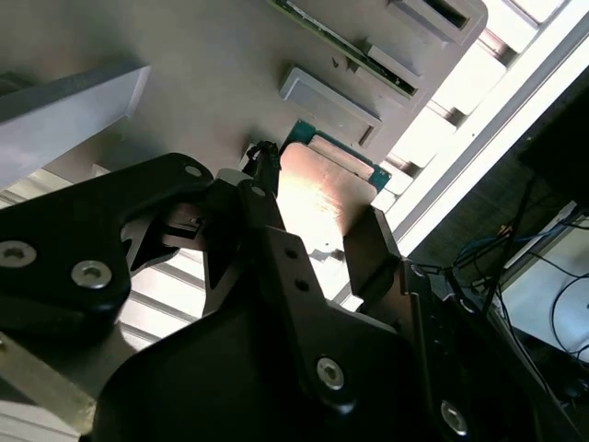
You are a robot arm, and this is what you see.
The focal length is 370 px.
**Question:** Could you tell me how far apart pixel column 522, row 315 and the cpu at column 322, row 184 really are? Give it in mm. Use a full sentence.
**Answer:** The real-world distance between pixel column 522, row 315 and the cpu at column 322, row 184 is approximately 1387 mm.

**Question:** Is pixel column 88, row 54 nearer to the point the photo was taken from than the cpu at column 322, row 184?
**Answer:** no

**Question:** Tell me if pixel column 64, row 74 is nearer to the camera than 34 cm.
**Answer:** yes

